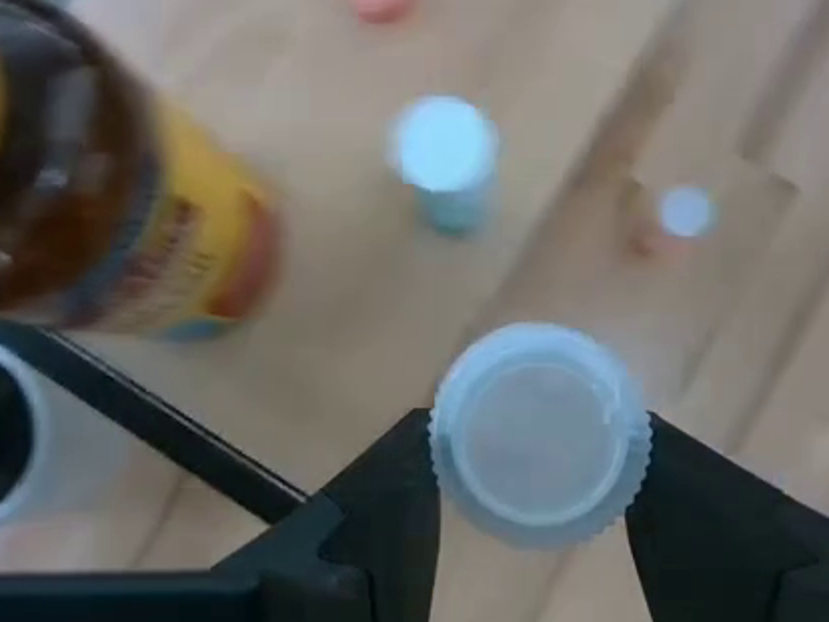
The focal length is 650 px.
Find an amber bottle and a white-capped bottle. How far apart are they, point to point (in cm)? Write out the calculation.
Amber bottle: pixel (49, 183), depth ≈ 12.3 cm
White-capped bottle: pixel (531, 437), depth ≈ 8.4 cm
Gap in the image plane ≈ 9.8 cm
Depth gap = 12.3 - 8.4 = 3.9 cm
Distance = sqrt(gap in the image plane^2 + depth gap^2) = sqrt(9.8^2 + 3.9^2) = 10.5 cm
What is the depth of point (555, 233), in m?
0.376
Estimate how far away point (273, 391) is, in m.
0.228
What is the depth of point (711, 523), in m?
0.071
